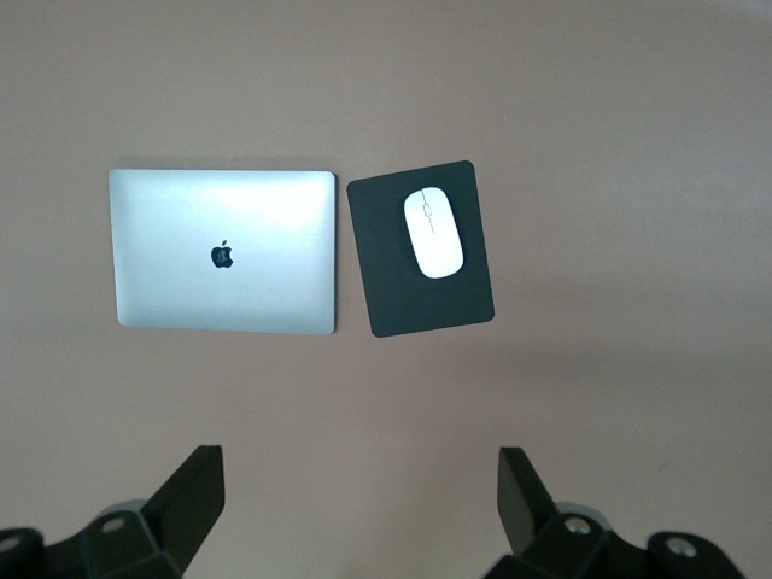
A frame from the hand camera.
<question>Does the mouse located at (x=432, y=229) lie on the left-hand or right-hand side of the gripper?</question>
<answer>right</answer>
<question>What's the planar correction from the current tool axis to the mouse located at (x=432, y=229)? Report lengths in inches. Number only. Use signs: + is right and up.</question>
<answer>(2.4, 4.2)</answer>
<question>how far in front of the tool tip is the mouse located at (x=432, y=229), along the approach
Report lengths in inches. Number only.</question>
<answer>16.8</answer>
